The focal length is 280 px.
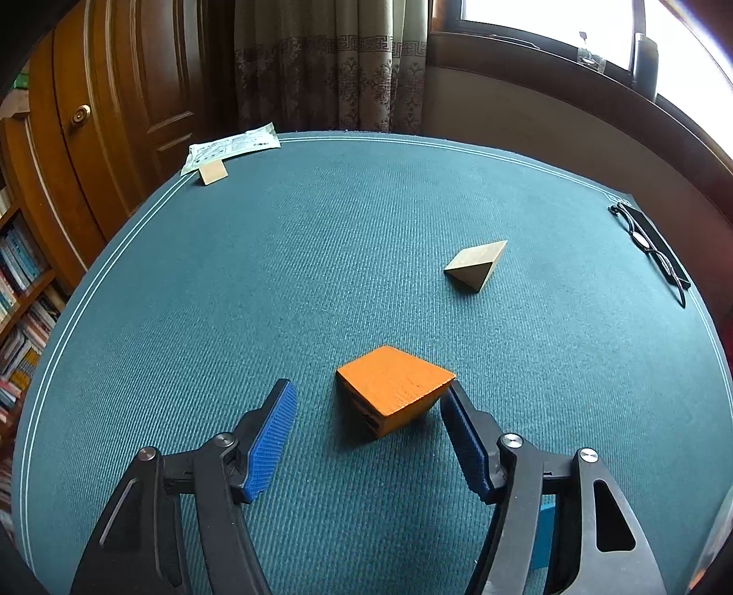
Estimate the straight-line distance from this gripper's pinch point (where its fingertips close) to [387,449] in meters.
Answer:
0.03

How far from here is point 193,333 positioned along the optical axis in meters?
0.15

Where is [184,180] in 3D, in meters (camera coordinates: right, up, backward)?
(-0.236, 0.168, -0.280)

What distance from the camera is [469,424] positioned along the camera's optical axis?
0.08 meters

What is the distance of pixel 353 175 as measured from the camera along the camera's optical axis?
0.858 ft

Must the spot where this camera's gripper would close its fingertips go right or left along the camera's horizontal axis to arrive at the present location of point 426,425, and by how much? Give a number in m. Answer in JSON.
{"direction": "right", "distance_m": 0.028}

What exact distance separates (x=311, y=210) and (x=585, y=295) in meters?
0.23

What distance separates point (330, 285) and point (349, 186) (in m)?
0.13

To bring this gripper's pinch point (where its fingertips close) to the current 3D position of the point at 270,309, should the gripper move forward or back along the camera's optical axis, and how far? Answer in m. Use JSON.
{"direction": "forward", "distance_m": 0.029}

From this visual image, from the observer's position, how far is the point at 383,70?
0.50m

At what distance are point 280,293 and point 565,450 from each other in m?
0.19

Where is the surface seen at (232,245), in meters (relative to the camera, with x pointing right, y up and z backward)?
(-0.103, 0.050, -0.195)

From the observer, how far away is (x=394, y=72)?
0.53 m

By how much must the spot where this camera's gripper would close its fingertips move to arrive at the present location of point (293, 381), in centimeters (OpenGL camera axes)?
(-3.6, -0.1, -0.2)

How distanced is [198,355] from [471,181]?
294 mm

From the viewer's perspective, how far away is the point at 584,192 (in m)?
0.29

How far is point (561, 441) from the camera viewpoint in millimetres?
110

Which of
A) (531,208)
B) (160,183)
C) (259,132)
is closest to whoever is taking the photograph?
(531,208)

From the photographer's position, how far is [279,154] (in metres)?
0.31

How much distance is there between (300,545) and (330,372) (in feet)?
0.28

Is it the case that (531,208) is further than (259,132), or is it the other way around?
(259,132)

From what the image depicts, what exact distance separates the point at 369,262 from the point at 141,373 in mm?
165

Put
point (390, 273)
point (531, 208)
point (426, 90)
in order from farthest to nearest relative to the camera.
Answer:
1. point (426, 90)
2. point (531, 208)
3. point (390, 273)

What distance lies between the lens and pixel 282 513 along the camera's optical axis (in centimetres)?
9.4

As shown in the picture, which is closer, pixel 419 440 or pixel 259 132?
pixel 419 440

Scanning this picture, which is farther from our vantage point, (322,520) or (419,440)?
(419,440)

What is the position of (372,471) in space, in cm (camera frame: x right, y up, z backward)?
(0.2, -7.0, -10.8)
